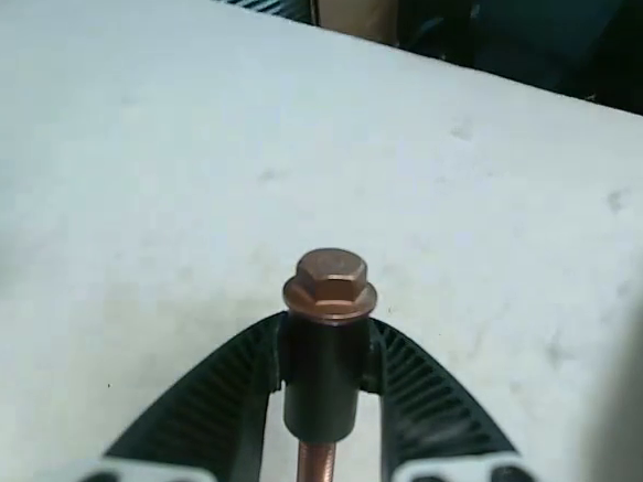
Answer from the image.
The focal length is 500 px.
Work out which of the copper bolt at column 331, row 284 and the surface at column 488, row 211 is closer to the camera. Return JSON.
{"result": "copper bolt at column 331, row 284"}
What's the distance to the black sleeve at column 322, row 385 from the camera position? Use cm. Return JSON.
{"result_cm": 12.4}
What's the difference between how far the surface at column 593, row 278 is and how far the surface at column 599, row 463 is from the camera? Use cm. Return JSON.
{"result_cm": 6.7}
Please report the distance between the lens and the surface at column 1, row 178. Use cm. Return JSON.
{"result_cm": 31.2}
Depth reading at the surface at column 547, row 461? Use cm. Return JSON.
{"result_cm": 19.6}
The black sleeve at column 322, row 385 from the copper bolt at column 331, row 284, distance? Use cm. Return JSON.
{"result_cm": 2.7}
